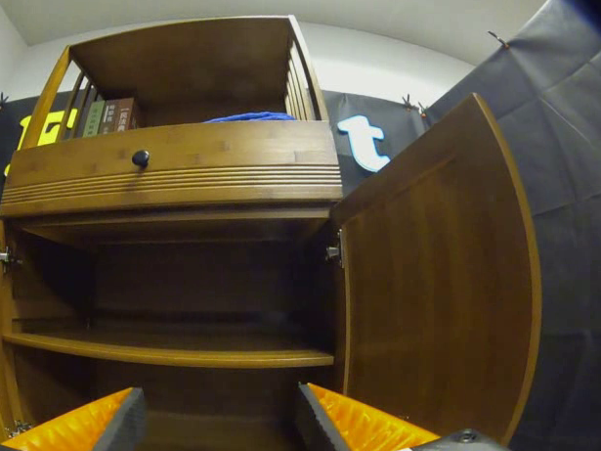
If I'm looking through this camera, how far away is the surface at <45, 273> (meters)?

0.452 m.

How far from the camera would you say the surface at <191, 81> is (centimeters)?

79.0 cm.

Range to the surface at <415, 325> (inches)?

9.6 in.

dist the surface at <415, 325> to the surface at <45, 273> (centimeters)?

62.5 cm.

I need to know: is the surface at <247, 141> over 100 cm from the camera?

No.

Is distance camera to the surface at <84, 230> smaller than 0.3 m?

No.

